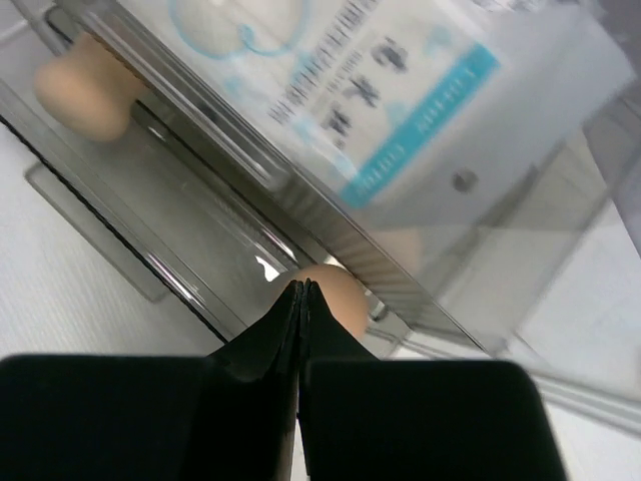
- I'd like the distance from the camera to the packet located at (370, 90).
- The depth is 4.4in.
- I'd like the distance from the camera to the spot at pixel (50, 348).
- The depth is 9.2in.
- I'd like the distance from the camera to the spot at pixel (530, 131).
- The depth is 4.5in.
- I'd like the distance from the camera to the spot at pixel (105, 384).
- The depth is 1.3in.
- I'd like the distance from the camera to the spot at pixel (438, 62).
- The depth is 4.3in.
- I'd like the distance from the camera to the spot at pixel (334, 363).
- The depth is 1.3in.
